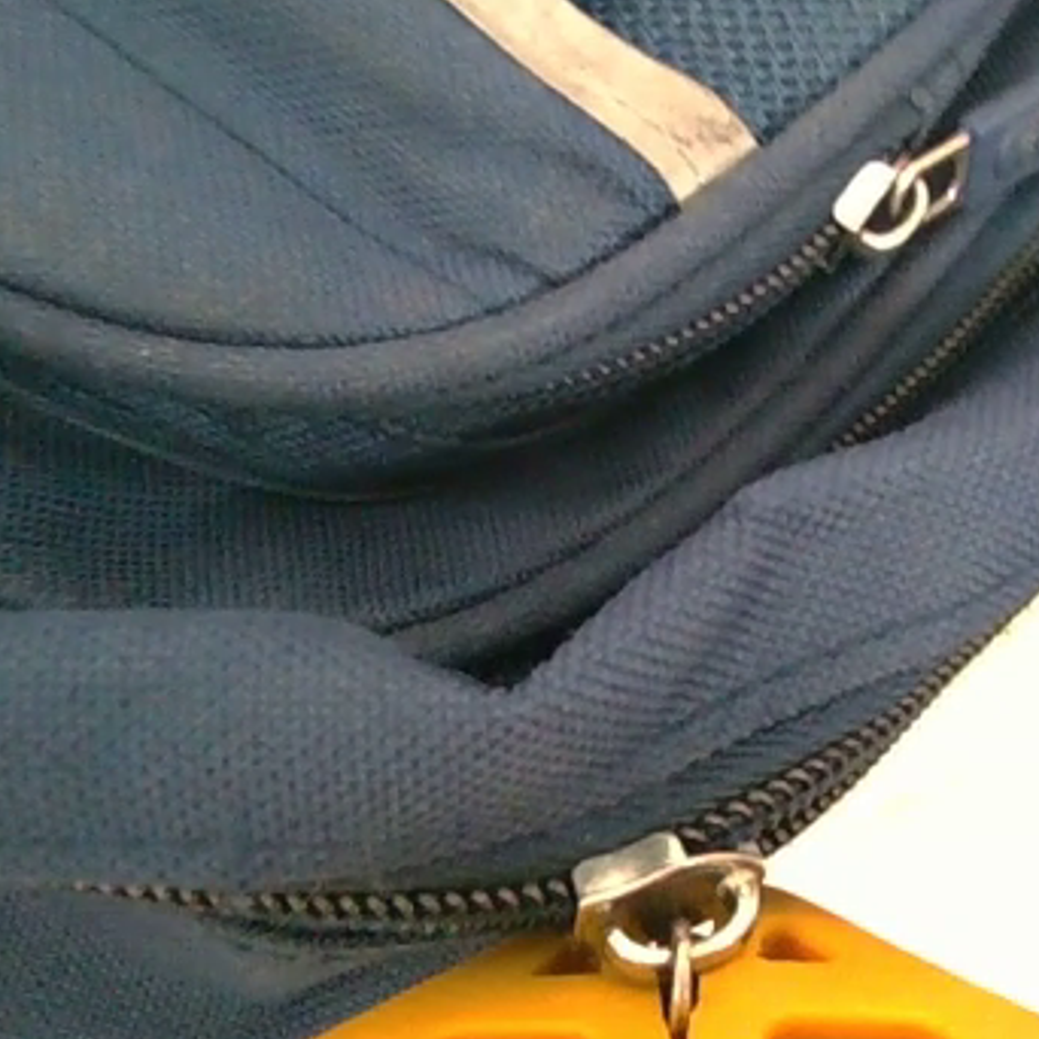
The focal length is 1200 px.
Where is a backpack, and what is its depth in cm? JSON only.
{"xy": [423, 335], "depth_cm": 7.8}
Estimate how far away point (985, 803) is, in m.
0.182
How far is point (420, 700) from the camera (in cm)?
6.8
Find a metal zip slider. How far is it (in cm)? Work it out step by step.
Pixel: (666, 912)
Opposite edges: (578, 896), (716, 965)
Size in pixels = sqrt((716 - 578)**2 + (965 - 896)**2) = 154 px
Real size ~ 1.0 cm
Distance = focal length * real size / size in pixels = 1200 * 1.0 / 154 = 7.8 cm
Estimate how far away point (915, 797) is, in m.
0.180
